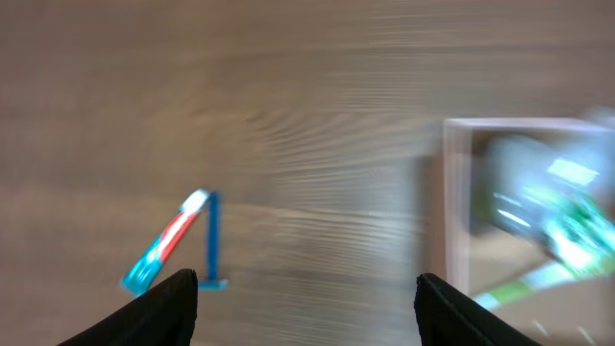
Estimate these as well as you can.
Lining up with the box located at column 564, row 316 — what's the left/right and up/down move for the gripper?
right by 25.7 cm / down by 19.3 cm
Find the distance between the box and the camera.
31.0 cm
